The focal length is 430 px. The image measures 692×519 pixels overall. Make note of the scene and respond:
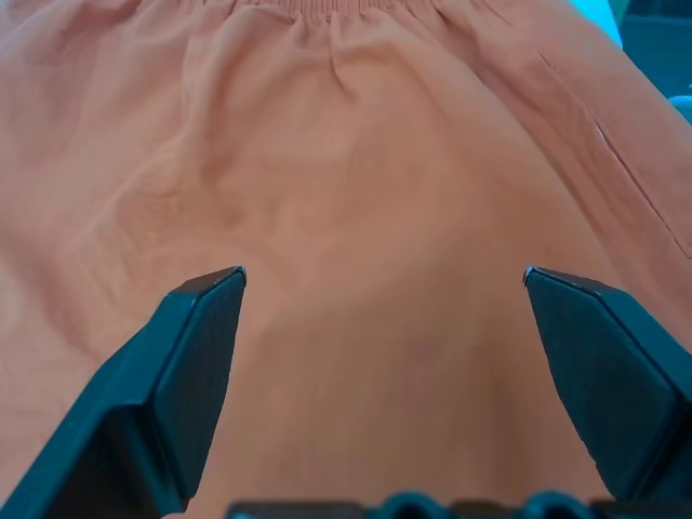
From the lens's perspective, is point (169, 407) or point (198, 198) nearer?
point (169, 407)

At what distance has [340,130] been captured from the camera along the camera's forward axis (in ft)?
0.596

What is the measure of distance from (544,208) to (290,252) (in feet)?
0.309

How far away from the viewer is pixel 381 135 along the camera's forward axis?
0.177 m

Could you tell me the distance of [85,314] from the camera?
160mm

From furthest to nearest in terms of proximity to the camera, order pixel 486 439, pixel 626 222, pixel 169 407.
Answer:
pixel 626 222 > pixel 486 439 > pixel 169 407

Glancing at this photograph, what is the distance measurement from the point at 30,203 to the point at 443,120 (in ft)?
0.600

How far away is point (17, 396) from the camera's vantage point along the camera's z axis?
0.148 meters

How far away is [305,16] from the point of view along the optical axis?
210 millimetres

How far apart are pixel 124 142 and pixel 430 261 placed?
0.151 meters

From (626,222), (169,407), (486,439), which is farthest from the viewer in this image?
(626,222)

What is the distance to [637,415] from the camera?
6.6 cm

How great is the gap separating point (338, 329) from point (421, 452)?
0.044 metres

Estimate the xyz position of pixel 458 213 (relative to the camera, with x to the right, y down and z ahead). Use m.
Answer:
(0.041, -0.016, 0.151)

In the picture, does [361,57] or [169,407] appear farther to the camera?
[361,57]

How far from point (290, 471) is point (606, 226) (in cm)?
13.7

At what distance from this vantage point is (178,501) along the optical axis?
7.0cm

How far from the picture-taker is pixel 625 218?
0.498ft

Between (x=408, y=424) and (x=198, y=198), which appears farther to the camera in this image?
(x=198, y=198)

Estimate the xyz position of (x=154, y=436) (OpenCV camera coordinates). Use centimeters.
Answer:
(-2.8, 2.6, 6.2)

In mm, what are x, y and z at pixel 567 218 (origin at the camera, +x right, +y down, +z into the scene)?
(80, -15, 151)

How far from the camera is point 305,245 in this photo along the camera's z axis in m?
0.164

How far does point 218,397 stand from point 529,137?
148 millimetres
